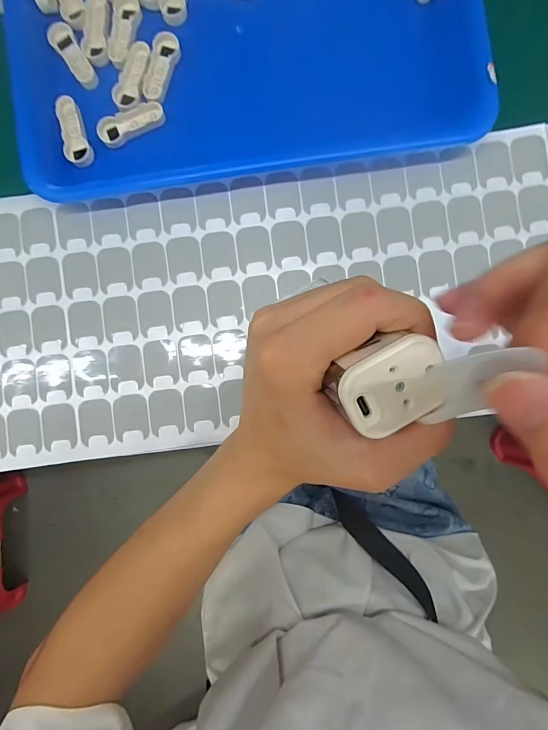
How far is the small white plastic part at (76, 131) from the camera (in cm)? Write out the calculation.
Endpoints: (60, 96), (83, 167)
Physical size ≈ 5.6 cm
Apparent size = √((83 − 60)² + (167 − 96)²) = 75 px
Focal length ≈ 390 px
Distance from the camera = focal length × physical size / apparent size = 390 × 5.6 / 75 = 29.1 cm
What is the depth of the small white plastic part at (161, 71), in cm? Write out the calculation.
Endpoints: (170, 32), (153, 101)
Physical size ≈ 5.3 cm
Apparent size = √((170 − 153)² + (101 − 32)²) = 71 px
Distance from the camera = focal length × physical size / apparent size = 390 × 5.3 / 71 = 29.1 cm
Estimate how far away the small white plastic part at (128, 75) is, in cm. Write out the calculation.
Endpoints: (138, 41), (123, 109)
Physical size ≈ 5.2 cm
Apparent size = √((138 − 123)² + (109 − 41)²) = 70 px
Distance from the camera = focal length × physical size / apparent size = 390 × 5.2 / 70 = 29.0 cm
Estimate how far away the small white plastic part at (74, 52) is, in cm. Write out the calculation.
Endpoints: (53, 23), (90, 89)
Physical size ≈ 5.7 cm
Apparent size = √((90 − 53)² + (89 − 23)²) = 76 px
Distance from the camera = focal length × physical size / apparent size = 390 × 5.7 / 76 = 29.2 cm
